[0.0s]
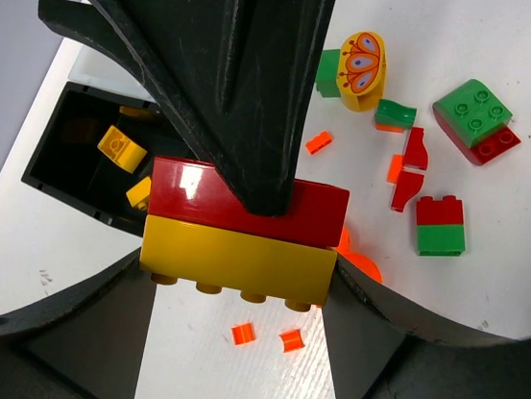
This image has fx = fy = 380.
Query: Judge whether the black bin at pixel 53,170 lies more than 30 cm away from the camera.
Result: yes
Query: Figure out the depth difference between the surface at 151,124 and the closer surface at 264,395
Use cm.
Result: 9.5
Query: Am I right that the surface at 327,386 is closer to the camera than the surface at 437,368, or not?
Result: no
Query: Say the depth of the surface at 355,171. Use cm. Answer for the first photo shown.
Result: 34.5
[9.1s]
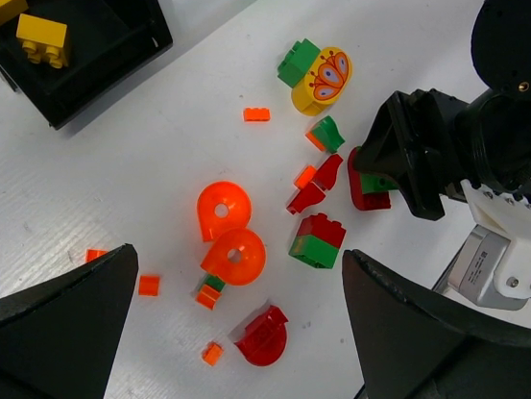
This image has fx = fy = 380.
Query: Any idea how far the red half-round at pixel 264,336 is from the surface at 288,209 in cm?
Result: 11.6
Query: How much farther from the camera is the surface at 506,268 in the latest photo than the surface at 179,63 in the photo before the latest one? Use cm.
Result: 10.8
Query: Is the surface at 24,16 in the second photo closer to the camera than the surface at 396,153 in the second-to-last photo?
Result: yes
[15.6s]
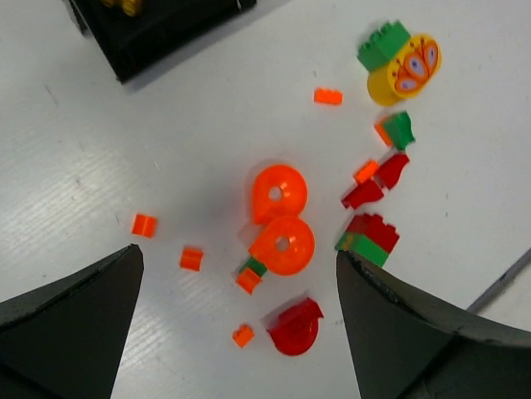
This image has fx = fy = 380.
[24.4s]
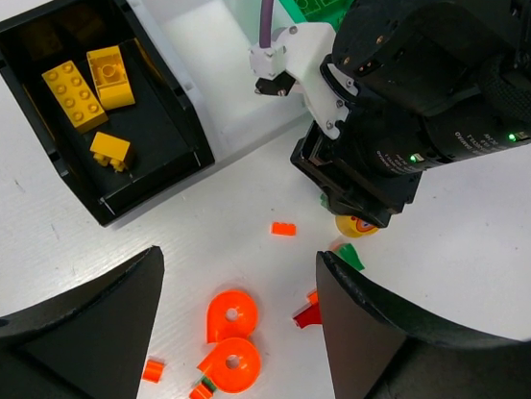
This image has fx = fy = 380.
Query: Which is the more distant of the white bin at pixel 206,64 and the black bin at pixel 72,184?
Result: white bin
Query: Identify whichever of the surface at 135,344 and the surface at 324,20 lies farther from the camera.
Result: surface at 324,20
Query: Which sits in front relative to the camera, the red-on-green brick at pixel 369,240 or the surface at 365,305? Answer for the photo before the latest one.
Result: surface at 365,305
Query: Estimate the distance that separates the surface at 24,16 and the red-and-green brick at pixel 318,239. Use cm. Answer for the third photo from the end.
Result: 28.8
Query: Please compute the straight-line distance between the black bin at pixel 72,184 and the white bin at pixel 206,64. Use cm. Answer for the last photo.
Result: 19.8
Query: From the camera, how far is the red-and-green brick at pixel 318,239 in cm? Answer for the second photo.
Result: 33.1
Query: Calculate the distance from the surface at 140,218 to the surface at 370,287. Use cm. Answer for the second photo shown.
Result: 24.0
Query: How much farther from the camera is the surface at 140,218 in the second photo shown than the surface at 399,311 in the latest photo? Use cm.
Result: 22.7
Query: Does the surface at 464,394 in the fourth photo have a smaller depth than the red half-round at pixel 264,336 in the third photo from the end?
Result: yes
